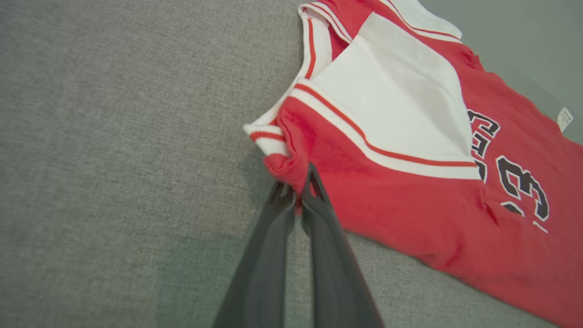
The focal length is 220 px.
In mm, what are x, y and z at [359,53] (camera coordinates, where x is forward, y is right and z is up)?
(171, 53, 79)

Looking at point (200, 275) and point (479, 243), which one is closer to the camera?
point (200, 275)

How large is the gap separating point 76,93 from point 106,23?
0.160ft

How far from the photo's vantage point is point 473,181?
0.169 metres

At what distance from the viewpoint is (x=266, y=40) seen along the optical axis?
0.158 metres

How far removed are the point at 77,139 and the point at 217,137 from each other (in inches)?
2.61

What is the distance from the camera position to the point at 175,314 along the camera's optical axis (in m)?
0.098

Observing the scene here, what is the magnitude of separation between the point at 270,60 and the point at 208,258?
0.128m

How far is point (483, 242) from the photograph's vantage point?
0.154 metres

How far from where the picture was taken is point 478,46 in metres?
0.306

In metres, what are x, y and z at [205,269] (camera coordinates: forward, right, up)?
(0.106, -0.042, -0.055)

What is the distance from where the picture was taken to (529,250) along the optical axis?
17.2 cm

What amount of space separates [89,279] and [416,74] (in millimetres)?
235

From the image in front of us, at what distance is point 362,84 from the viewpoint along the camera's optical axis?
0.532 feet

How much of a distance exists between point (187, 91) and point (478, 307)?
0.248m

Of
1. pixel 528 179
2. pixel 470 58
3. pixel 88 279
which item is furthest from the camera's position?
pixel 470 58

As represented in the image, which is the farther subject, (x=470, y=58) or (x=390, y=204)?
(x=470, y=58)

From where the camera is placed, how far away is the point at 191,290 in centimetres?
10.2

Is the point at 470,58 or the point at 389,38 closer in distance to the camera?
the point at 389,38

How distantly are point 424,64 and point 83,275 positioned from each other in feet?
0.804

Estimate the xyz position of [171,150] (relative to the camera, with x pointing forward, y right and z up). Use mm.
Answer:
(116, -63, 3)

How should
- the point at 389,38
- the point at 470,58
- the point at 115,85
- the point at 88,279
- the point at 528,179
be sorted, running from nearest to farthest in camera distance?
the point at 88,279 → the point at 115,85 → the point at 389,38 → the point at 528,179 → the point at 470,58

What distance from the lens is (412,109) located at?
0.560 feet
